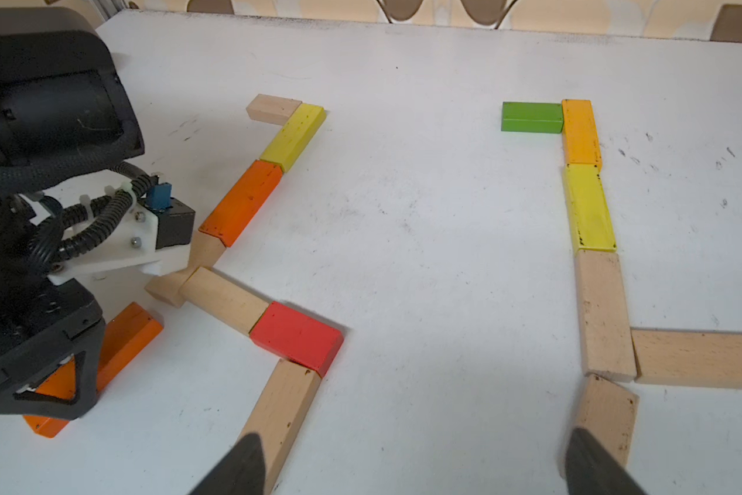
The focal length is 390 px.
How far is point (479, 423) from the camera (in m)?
0.25
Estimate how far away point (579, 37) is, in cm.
54.1
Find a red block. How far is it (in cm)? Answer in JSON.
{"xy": [292, 335], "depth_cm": 28.7}
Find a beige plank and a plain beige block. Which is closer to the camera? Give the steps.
Beige plank: pixel (601, 299), depth ≈ 29.0 cm
Plain beige block: pixel (714, 359), depth ≈ 25.9 cm
Comparison: 25.9 < 29.0
Answer: plain beige block
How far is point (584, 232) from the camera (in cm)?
32.1
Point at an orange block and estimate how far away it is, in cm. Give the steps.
Position in the image: (249, 193)
Edge pixels: (215, 236), (271, 163)
Span in the image = sqrt((271 - 215)^2 + (236 - 163)^2) = 92 px
Actual span ≈ 9.1 cm
Depth = focal length * actual span / span in the image = 390 * 9.1 / 92 = 38.6 cm
